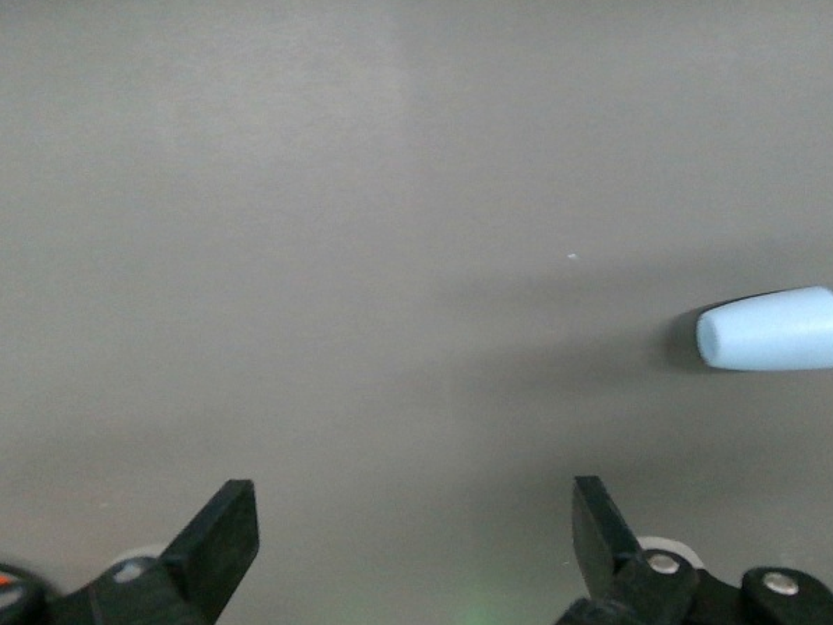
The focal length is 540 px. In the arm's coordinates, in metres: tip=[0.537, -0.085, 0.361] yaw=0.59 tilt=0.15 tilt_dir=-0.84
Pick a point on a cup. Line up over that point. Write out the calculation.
Cup: pixel (775, 328)
Spot straight below the gripper: (431, 284)
Gap right in the picture ≈ 0.308 m
Gap up in the picture ≈ -0.038 m
Picture right, in the arm's axes = (cos(yaw), sin(yaw)) = (cos(0.59), sin(0.59)) = (0.831, 0.556)
Picture up, in the arm's axes = (-sin(yaw), cos(yaw)) = (-0.556, 0.831)
Move = gap right · picture right + gap up · picture up = 0.308 · (0.831, 0.556) + (-0.038) · (-0.556, 0.831) = (0.277, 0.140) m
New position = tip + move = (0.537, -0.085) + (0.277, 0.140) = (0.814, 0.055) m
Length of the move = √(0.277² + 0.140²) = 0.310 m
Lined up before moving (within 0.02 m)? 0.310 ≥ 0.02, so no
